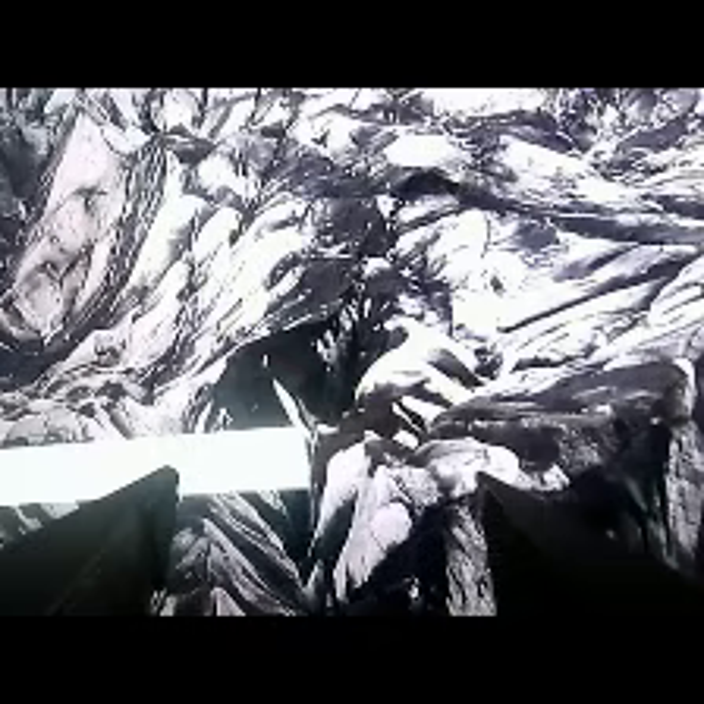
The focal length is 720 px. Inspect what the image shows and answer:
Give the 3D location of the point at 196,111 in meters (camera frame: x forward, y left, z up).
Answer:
(0.333, 0.051, 0.129)

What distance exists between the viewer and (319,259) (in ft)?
1.081

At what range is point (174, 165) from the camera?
1.112 feet

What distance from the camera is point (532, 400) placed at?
0.317 metres

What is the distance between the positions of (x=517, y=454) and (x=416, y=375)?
0.057 metres

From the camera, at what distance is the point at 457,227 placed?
314 mm

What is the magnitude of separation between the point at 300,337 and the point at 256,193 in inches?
2.73

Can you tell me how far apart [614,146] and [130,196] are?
0.216 metres

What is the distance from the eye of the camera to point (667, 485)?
31.0 cm

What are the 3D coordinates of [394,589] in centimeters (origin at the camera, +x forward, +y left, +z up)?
(34.0, -4.1, -9.4)

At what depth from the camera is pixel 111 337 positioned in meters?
0.356

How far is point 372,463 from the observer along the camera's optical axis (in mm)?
335

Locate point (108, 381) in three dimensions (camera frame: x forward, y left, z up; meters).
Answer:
(0.359, 0.099, 0.004)

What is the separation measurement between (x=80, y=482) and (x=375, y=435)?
0.154 metres

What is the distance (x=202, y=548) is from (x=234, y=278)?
5.25 inches

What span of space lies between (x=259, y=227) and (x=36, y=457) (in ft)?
0.543

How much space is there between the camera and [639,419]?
309 mm

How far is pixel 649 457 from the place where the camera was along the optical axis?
0.310 metres
